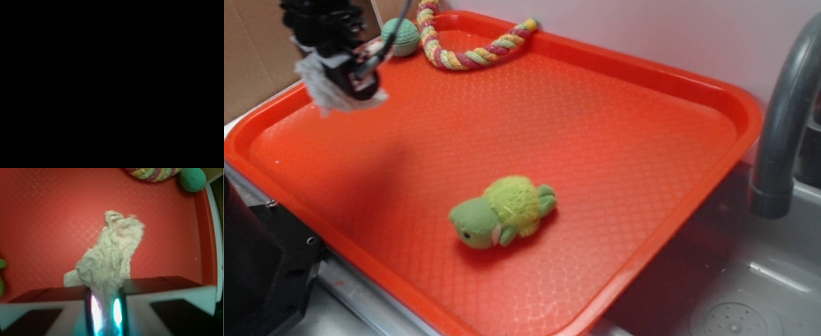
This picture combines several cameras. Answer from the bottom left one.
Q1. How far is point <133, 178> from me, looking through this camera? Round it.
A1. 0.17 m.

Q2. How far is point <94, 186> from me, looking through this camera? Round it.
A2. 0.16 m.

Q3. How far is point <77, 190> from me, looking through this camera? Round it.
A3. 0.16 m.

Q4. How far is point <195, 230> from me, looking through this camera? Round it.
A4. 0.17 m.

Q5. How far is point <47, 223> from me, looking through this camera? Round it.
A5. 0.15 m.

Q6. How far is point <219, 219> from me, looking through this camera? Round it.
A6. 0.19 m.

